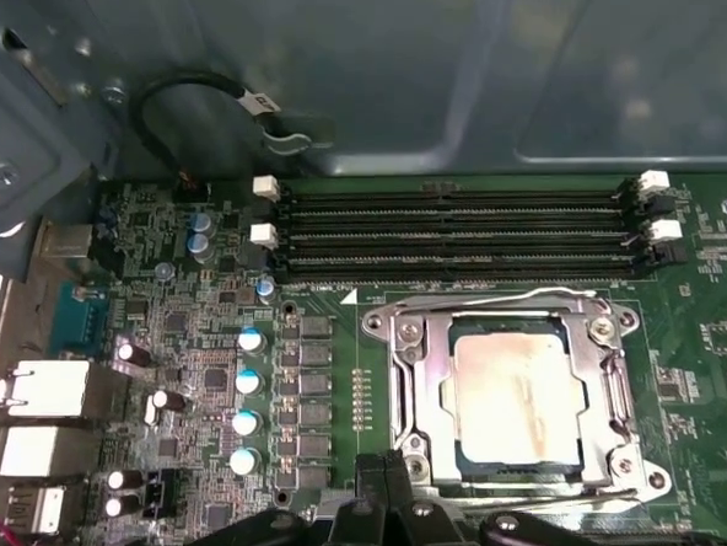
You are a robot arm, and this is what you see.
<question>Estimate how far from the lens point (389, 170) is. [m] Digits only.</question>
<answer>0.205</answer>
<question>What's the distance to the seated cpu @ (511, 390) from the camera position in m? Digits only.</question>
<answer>0.166</answer>
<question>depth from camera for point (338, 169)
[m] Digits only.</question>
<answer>0.204</answer>
